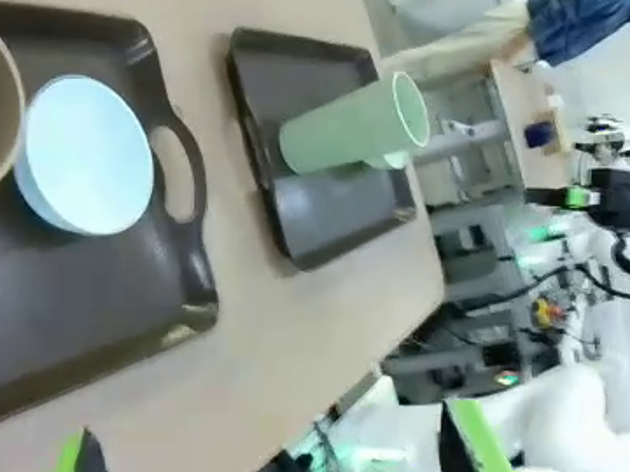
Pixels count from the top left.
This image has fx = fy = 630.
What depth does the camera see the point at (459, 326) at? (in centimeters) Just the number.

278.5

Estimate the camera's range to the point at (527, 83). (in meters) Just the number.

2.563

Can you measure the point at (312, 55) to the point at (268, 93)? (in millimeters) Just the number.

146

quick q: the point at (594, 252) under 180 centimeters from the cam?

No

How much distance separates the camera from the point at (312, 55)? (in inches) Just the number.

33.4

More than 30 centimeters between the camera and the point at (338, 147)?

Yes

